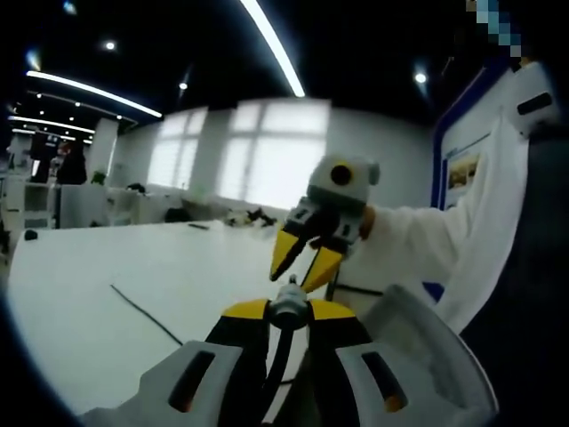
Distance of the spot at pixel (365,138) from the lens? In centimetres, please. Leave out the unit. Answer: 233
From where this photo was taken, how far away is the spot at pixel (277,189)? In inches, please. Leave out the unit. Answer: 105
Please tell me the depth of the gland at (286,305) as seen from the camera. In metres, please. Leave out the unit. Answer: 0.09
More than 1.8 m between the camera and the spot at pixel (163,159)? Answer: Yes.
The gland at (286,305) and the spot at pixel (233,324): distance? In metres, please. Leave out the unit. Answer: 0.03
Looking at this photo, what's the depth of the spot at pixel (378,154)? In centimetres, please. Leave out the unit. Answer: 229
